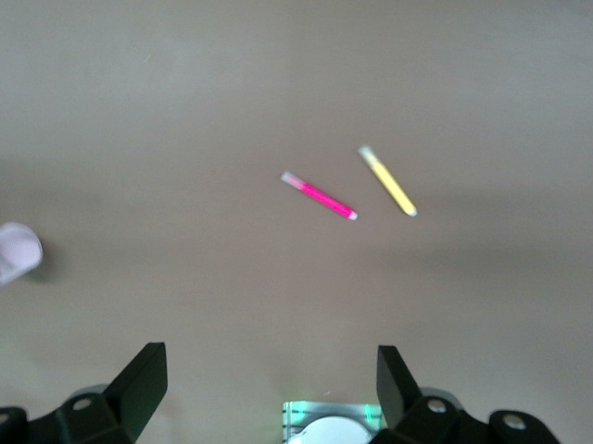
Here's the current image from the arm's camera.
Prompt: Sweeping a vertical line from the image's left edge toward its right, would it reach the pink pen at pixel x=289, y=178 before the yellow pen at pixel x=382, y=173?
Response: yes

Prompt: Shove the yellow pen at pixel x=382, y=173 away from the pink pen at pixel x=289, y=178: does it go left or right in this picture?
Response: right

